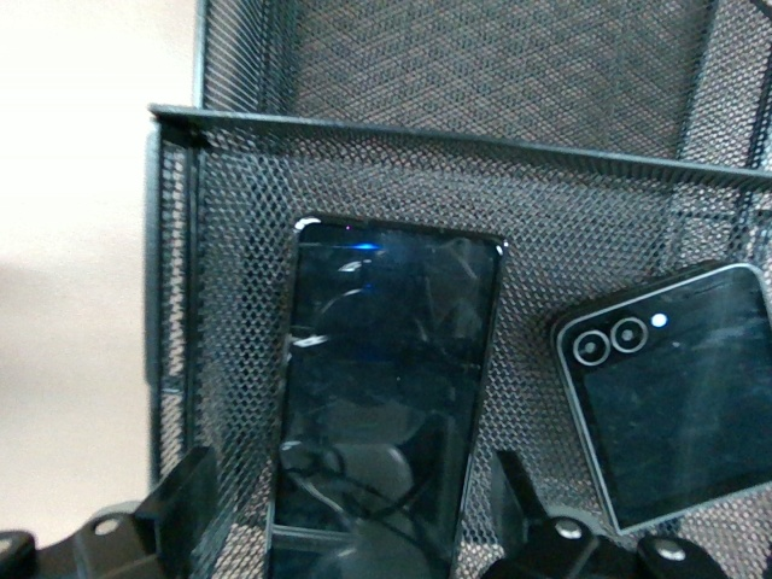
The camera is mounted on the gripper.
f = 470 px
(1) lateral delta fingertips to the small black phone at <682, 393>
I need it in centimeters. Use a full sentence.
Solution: In the left-right direction, the small black phone at <682, 393> is displaced from the claw by 11.1 cm right.
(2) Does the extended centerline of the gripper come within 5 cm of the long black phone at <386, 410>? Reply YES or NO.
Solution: YES
